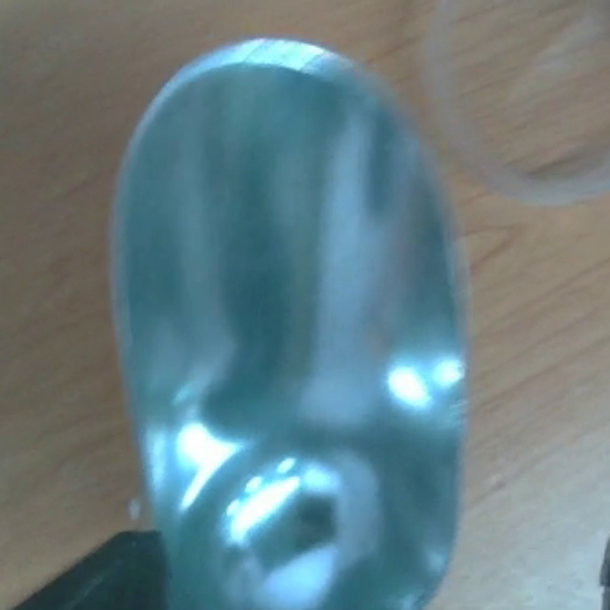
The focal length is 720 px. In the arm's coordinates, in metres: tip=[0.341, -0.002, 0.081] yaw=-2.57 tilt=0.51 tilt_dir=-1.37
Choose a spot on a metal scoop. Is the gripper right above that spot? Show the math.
Metal scoop: at (289, 369)
Where the gripper would land: (346, 511)
Error right in the image ≈ -0.011 m
Error up in the image ≈ 0.027 m
Image right, in the arm's axes = (cos(yaw), sin(yaw)) = (cos(-2.57), sin(-2.57)) = (-0.841, -0.541)
Image up, in the arm's axes = (-sin(yaw), cos(yaw)) = (0.541, -0.841)
Move = error right × image right + error up × image up = -0.011 × (-0.841, -0.541) + 0.027 × (0.541, -0.841) = (0.024, -0.017) m
Target = tip + move = (0.341, -0.002) + (0.024, -0.017) = (0.365, -0.019) m
Length of the move = √(0.024² + (-0.017)²) = 0.029 m
Lined up (within 0.02 m)? 0.029 ≥ 0.02, so no
